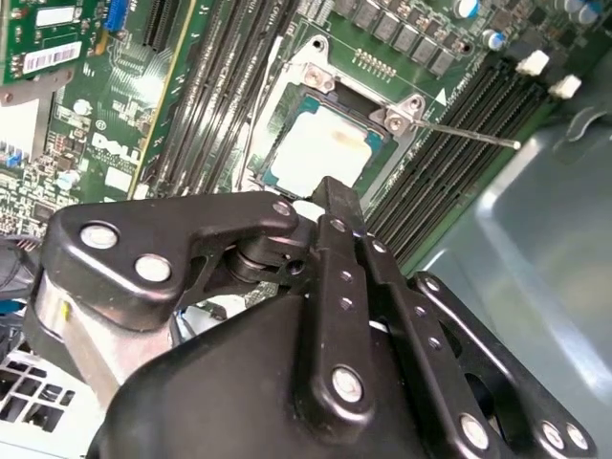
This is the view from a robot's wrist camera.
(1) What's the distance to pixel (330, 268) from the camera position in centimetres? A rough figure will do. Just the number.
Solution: 9
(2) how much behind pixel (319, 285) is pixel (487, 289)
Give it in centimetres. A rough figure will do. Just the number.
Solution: 10
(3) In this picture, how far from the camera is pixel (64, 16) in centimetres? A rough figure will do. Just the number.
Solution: 13
